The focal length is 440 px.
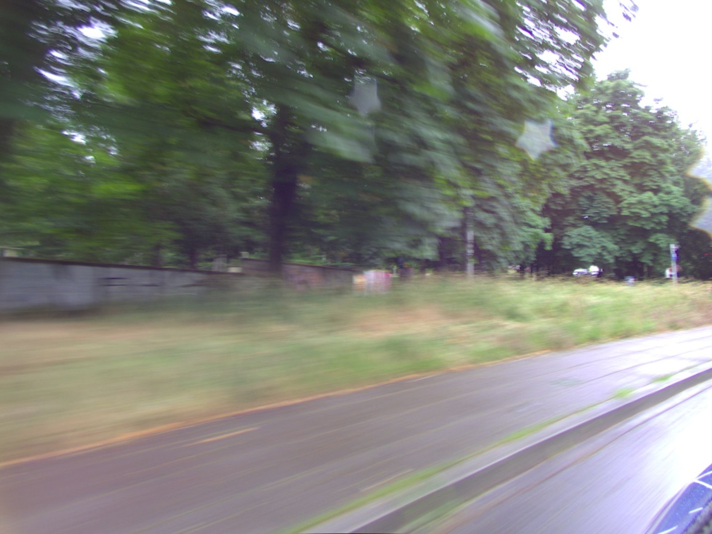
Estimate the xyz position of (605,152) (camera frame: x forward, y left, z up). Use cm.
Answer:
(3817, -2156, 947)

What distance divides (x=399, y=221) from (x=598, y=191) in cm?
3414

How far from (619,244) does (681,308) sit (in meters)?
22.1

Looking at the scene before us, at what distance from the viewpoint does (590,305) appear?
31.4 feet

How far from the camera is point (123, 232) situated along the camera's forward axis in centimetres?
1922

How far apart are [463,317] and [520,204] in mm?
20612

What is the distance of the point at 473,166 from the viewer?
30.2 feet

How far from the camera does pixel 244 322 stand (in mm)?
6761

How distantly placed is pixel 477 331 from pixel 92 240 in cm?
1653

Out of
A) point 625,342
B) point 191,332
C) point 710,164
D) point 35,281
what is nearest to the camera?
point 191,332

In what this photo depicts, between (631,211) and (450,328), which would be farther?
(631,211)

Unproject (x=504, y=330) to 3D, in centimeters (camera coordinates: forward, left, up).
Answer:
(785, -263, -108)

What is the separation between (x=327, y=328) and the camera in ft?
22.4

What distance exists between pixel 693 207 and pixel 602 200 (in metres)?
6.78

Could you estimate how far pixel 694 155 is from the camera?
125ft

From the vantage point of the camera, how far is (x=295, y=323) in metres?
6.64

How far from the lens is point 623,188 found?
33.0 m

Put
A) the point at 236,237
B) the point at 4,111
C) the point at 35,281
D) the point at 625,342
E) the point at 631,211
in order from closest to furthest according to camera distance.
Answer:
the point at 4,111
the point at 625,342
the point at 35,281
the point at 236,237
the point at 631,211

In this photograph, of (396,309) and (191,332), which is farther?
(396,309)

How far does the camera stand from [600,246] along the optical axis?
31916mm

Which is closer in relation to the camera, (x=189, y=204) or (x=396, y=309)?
(x=396, y=309)

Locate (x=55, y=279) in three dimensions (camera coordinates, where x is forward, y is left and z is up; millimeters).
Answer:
(12435, 8507, -338)

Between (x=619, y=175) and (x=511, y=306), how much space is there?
3098 cm
